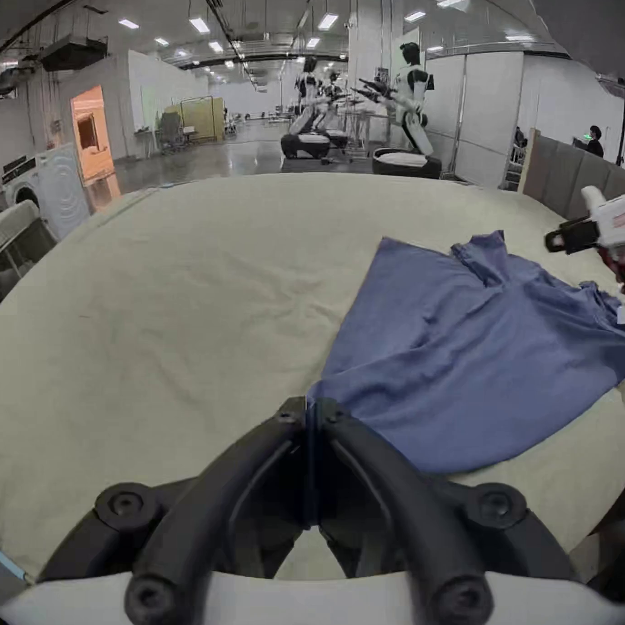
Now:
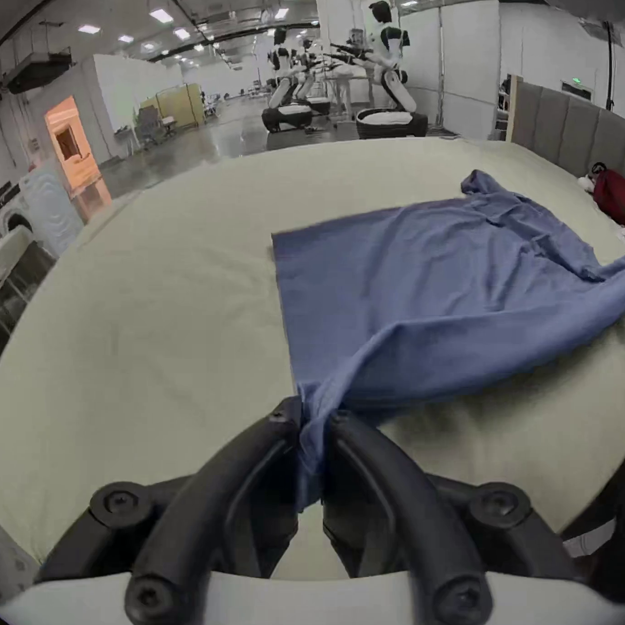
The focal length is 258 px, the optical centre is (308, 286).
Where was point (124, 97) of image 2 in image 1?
[150, 99]
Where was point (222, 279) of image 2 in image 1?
[243, 284]
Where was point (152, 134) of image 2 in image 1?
[171, 140]
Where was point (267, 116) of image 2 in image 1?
[285, 141]
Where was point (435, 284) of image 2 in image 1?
[458, 314]
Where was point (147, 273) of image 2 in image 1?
[160, 267]
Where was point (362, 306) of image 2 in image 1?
[389, 327]
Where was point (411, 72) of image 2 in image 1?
[431, 117]
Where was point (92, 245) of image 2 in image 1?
[101, 231]
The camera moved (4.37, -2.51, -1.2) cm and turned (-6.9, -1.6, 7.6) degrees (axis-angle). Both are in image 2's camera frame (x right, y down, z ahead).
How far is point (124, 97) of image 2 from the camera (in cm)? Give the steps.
In image 1: (150, 99)
Lens distortion: too large to triangulate
Depth by eye ~ 430.0 cm
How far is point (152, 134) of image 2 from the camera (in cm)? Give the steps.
In image 1: (171, 140)
Lens distortion: too large to triangulate
Depth by eye ~ 478.1 cm
